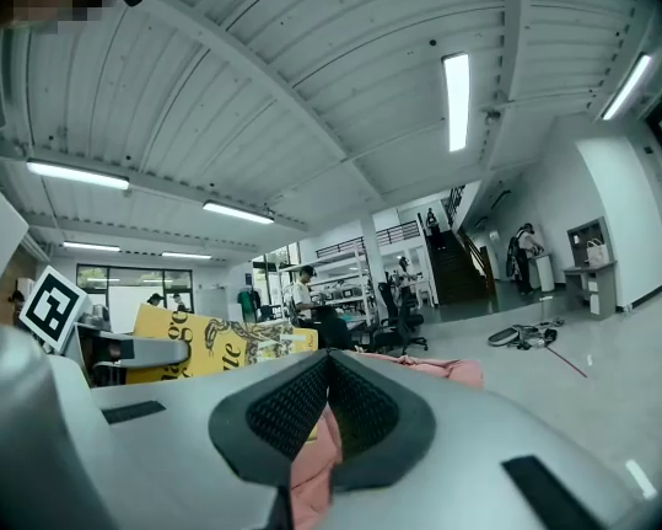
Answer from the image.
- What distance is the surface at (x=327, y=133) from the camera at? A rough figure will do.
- 1.6 m.
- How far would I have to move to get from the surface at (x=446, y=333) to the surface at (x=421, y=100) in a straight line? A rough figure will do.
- 3.4 m.
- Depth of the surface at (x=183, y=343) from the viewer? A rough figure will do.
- 0.2 m.
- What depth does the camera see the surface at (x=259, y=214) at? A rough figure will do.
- 2.7 m.
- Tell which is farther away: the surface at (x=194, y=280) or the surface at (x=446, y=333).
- The surface at (x=194, y=280).
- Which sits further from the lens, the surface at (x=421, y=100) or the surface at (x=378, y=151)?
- The surface at (x=378, y=151).
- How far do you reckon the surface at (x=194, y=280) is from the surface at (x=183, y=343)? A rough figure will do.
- 5.7 m.
